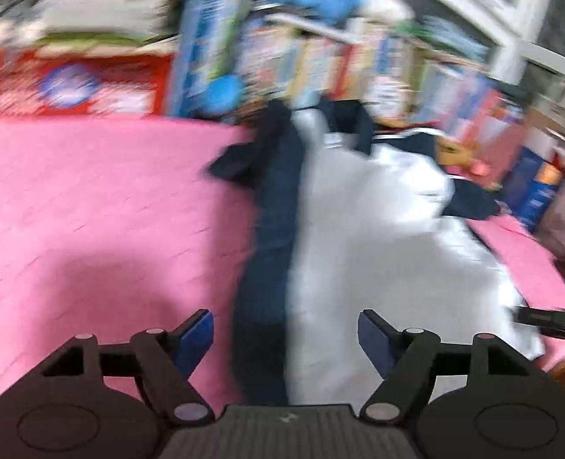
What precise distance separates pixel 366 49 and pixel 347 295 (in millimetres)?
596

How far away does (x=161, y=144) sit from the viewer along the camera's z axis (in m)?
0.460

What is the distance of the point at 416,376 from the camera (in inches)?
2.79

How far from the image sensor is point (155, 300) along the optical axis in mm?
238

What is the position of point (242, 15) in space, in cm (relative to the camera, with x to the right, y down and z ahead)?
(-7.2, -38.0, 48.8)

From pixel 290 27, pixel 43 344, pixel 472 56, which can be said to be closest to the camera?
pixel 43 344

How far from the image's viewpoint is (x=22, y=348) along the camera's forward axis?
0.163 meters

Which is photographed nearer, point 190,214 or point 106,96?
point 190,214

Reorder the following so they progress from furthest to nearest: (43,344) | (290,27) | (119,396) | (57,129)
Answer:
1. (290,27)
2. (57,129)
3. (43,344)
4. (119,396)

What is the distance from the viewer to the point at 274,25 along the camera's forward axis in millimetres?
526

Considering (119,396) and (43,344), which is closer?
(119,396)

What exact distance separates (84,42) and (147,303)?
38.7cm

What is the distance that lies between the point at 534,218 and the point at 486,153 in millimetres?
232

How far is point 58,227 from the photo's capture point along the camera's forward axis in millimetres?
264

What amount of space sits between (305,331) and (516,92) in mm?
975

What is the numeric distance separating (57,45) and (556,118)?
1117 mm

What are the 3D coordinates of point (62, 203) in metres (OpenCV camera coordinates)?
(-0.235, -0.029, 0.293)

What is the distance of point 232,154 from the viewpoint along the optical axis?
0.456 meters

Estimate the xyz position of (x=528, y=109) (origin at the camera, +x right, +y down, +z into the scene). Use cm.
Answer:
(70.4, -35.3, 70.0)

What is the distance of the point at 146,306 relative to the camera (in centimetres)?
23.2

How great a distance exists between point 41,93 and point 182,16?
27.0cm

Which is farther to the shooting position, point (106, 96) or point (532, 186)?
point (532, 186)

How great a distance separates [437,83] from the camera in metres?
0.691
